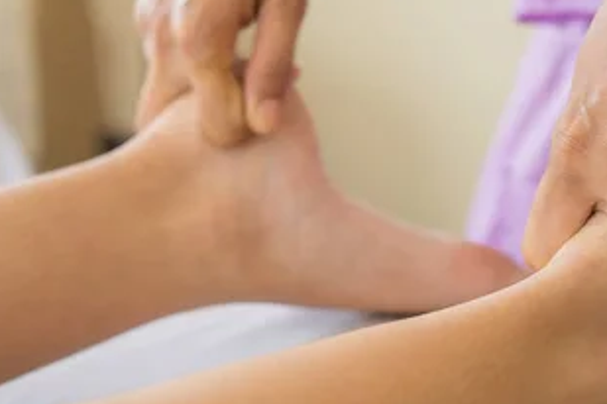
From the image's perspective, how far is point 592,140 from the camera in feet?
2.16

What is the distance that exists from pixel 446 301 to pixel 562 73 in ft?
0.77

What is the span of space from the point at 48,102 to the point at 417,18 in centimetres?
73

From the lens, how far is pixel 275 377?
23.6 inches

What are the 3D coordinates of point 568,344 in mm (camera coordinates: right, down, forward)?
(143, 77, 676)

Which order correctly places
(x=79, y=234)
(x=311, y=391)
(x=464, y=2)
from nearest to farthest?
1. (x=311, y=391)
2. (x=79, y=234)
3. (x=464, y=2)

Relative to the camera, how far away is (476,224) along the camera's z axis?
1.13 m

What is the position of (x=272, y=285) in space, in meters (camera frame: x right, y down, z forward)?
(-0.02, 0.06, 0.89)

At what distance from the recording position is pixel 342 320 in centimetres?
92

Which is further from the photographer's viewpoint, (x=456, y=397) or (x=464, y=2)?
(x=464, y=2)

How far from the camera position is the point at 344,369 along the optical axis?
609 mm

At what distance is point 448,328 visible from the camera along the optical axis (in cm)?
65

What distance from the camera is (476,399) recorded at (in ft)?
2.05

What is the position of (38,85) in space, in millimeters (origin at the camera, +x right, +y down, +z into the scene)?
(-409, -180, 1966)

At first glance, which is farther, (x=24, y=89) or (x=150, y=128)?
(x=24, y=89)

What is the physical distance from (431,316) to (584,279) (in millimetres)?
93

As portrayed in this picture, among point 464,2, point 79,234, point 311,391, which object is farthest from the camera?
point 464,2

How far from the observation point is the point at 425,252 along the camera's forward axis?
903mm

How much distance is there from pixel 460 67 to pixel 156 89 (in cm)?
82

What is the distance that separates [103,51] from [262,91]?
1.18 meters

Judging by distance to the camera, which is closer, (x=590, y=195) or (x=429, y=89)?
(x=590, y=195)

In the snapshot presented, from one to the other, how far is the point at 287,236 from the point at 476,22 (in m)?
0.84

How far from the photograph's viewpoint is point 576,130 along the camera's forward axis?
2.18 ft
